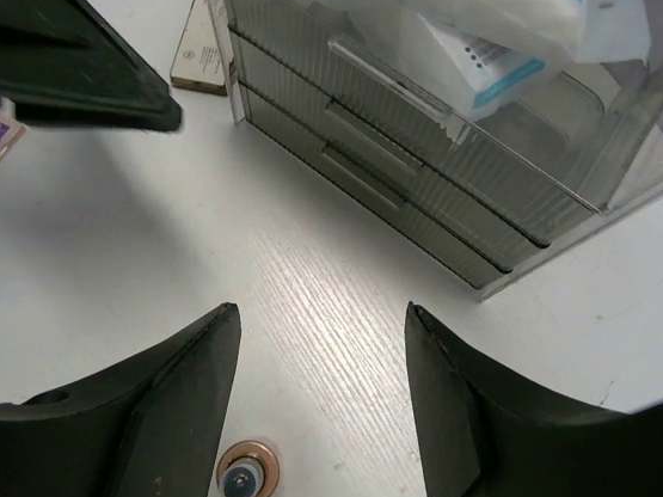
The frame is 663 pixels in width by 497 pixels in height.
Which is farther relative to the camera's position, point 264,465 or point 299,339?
point 299,339

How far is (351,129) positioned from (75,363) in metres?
0.250

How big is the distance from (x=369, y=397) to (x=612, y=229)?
25.1 cm

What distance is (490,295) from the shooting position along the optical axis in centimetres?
35.1

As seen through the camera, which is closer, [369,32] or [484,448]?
[484,448]

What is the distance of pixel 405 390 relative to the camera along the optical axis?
336 millimetres

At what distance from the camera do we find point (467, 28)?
0.788 ft

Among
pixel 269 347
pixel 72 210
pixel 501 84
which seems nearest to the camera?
pixel 501 84

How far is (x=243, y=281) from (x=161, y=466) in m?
0.274

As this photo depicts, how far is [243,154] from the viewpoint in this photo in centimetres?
39.1

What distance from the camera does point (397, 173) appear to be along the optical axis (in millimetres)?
305

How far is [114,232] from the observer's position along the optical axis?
362mm

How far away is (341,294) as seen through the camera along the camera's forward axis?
14.07 inches

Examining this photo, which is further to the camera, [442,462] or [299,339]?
[299,339]

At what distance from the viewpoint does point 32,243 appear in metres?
0.355

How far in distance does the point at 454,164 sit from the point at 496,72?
5.3cm

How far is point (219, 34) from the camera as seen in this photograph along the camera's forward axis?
311 mm

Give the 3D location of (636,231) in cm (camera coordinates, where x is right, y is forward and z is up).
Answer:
(26.1, 39.1, 1.5)

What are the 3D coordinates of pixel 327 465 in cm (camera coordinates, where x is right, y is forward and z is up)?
(-0.2, 31.6, -14.9)

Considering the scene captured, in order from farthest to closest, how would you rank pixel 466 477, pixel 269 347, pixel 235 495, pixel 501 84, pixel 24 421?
pixel 269 347 > pixel 501 84 > pixel 235 495 > pixel 466 477 > pixel 24 421

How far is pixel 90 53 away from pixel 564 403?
206mm

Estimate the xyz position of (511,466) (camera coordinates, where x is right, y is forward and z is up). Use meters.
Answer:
(0.023, 0.058, -0.028)

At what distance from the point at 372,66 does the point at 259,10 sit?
0.256 feet
